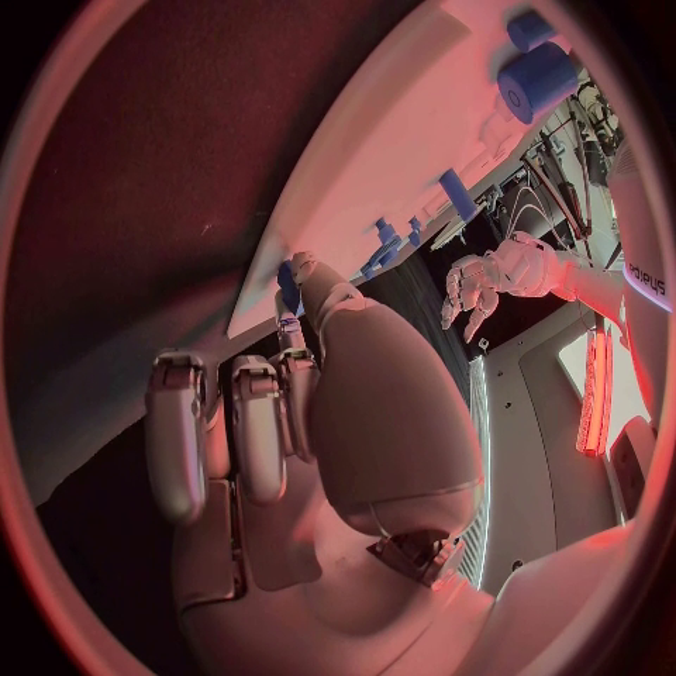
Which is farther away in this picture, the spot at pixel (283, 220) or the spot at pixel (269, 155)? Comparing the spot at pixel (283, 220) with the spot at pixel (269, 155), the object at greater depth is the spot at pixel (283, 220).
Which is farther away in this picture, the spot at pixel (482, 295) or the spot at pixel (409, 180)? Comparing the spot at pixel (482, 295) with the spot at pixel (409, 180), the object at greater depth is the spot at pixel (482, 295).
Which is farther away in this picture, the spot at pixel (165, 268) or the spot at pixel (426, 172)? Comparing the spot at pixel (165, 268) with the spot at pixel (426, 172), the object at greater depth is the spot at pixel (426, 172).
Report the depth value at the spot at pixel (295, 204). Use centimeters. Looking through the camera, the spot at pixel (295, 204) is about 7.8 centimeters away.
